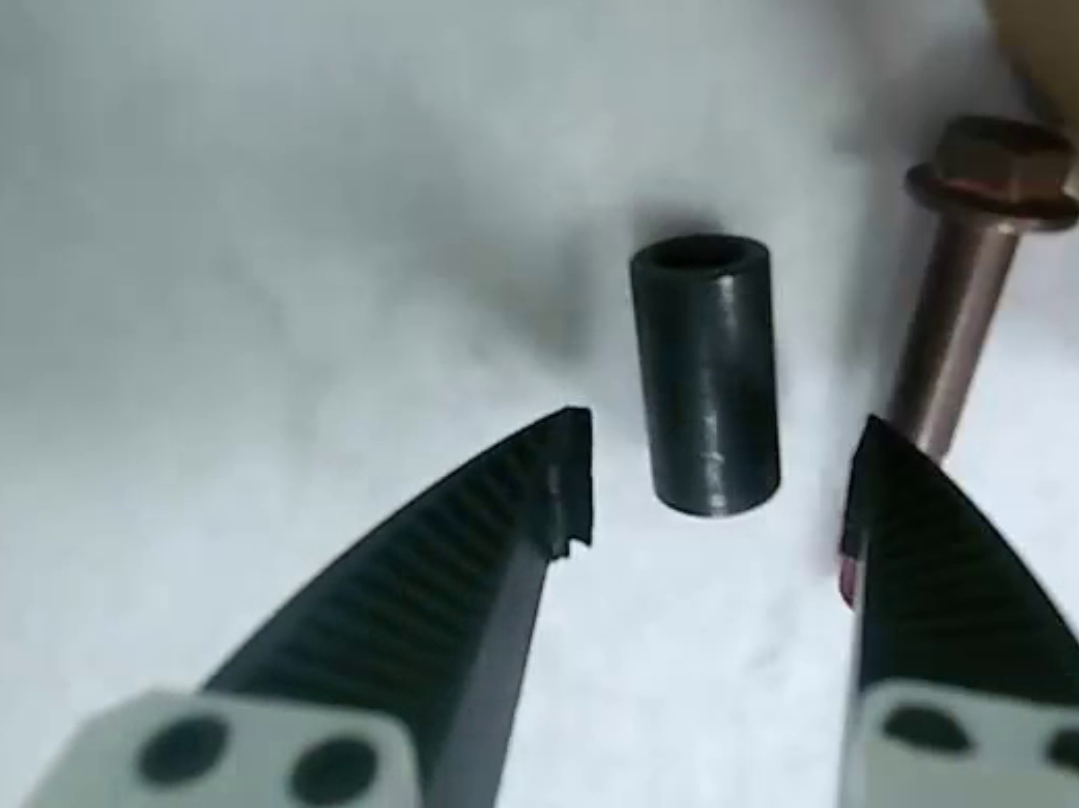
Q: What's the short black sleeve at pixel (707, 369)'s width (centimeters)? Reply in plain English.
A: In reality, the short black sleeve at pixel (707, 369) is 1.7 centimeters wide.
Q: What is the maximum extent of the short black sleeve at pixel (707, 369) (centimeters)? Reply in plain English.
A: The real-world length of the short black sleeve at pixel (707, 369) comes to approximately 3.8 centimeters.
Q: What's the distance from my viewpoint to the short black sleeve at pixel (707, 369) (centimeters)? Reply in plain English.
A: The depth of the short black sleeve at pixel (707, 369) is 11.6 centimeters.
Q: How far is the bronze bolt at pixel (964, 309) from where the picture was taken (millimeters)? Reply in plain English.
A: Relative to the camera, the bronze bolt at pixel (964, 309) sits at a depth of 123 millimeters.
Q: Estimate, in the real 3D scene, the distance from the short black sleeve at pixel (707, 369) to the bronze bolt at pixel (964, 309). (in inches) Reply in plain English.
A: The real-world distance between the short black sleeve at pixel (707, 369) and the bronze bolt at pixel (964, 309) is approximately 1.4 inches.
